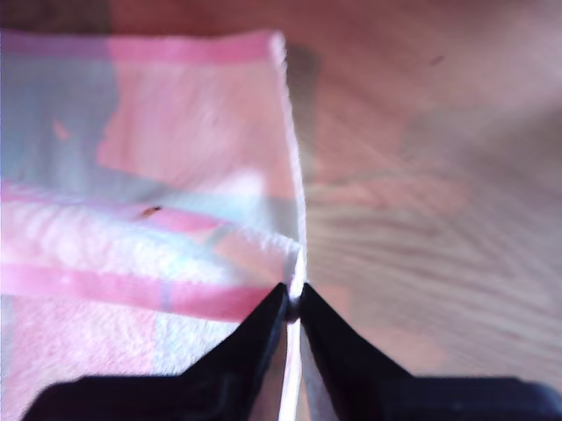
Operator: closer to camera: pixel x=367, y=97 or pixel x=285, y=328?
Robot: Pixel x=285, y=328, it seems.
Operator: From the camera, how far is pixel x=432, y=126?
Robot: That's 8.7 inches.
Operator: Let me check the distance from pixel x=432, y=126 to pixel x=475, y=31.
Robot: roughly 2.2 inches
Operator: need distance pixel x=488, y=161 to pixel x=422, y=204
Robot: About 1.7 inches apart.
